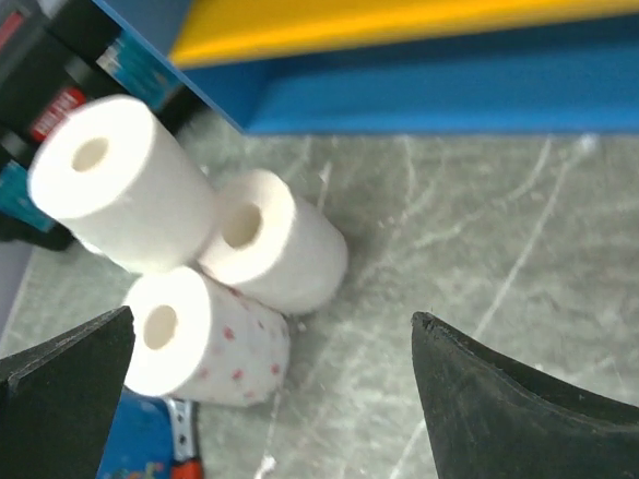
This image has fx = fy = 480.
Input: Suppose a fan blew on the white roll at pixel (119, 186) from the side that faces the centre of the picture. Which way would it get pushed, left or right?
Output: left
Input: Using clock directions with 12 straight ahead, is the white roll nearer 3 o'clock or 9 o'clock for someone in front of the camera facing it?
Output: 3 o'clock
